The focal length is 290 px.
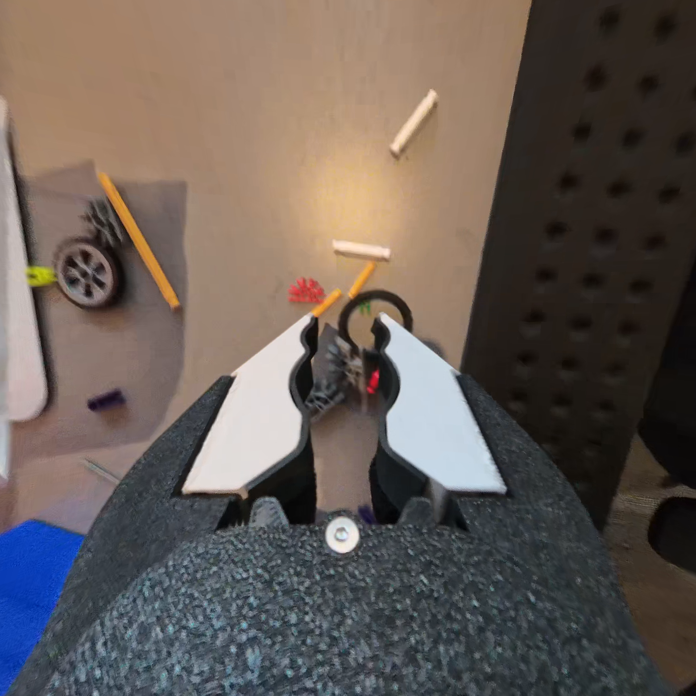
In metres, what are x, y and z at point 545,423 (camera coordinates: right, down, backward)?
(0.110, 0.042, -0.163)

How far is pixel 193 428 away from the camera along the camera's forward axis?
76mm

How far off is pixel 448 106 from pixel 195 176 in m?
0.149

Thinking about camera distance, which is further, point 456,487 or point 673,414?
point 673,414

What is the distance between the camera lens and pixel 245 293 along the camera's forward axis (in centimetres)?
18.6

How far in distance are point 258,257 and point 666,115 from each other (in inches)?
8.29

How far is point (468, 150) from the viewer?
0.159 m

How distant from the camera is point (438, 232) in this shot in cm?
16.9

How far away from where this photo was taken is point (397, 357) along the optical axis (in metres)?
0.102

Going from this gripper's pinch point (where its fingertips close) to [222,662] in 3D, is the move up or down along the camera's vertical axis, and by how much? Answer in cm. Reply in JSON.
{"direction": "down", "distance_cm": 5.7}

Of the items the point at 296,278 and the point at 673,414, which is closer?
the point at 296,278

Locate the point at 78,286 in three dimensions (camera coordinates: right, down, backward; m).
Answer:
(-0.176, -0.040, -0.191)

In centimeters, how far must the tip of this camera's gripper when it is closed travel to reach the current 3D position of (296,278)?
5.2

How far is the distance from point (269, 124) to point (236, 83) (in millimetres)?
28

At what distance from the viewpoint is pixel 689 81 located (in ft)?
0.420

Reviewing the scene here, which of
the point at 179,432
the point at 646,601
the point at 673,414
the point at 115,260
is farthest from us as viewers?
the point at 646,601

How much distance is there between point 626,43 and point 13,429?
17.10 inches

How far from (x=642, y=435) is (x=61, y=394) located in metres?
0.484

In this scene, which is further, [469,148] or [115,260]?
[115,260]

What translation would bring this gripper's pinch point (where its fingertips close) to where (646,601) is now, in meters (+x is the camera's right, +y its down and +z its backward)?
(1.063, 0.919, -0.888)

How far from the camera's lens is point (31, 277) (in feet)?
0.633

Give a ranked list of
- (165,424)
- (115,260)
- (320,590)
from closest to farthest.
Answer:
(320,590), (115,260), (165,424)

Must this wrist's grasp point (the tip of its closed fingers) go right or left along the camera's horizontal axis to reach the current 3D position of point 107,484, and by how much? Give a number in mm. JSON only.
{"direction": "left", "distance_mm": 185}

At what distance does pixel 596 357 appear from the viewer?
0.505ft

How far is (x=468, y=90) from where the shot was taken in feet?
0.505

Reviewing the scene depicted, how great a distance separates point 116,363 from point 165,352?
38 mm

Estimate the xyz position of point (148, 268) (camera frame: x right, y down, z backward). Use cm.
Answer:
(-12.6, -5.0, -18.4)
